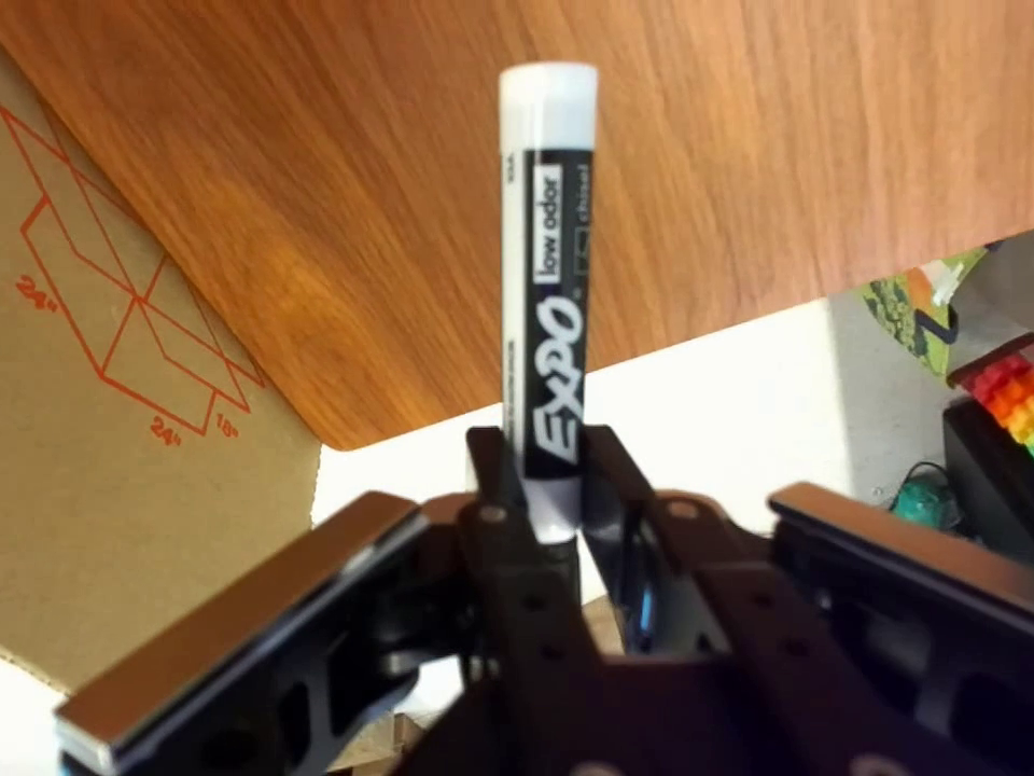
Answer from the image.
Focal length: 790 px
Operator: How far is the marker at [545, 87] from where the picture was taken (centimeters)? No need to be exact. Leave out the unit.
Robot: 15
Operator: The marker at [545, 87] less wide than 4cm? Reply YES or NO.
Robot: YES
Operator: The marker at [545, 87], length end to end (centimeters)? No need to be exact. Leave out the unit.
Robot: 10
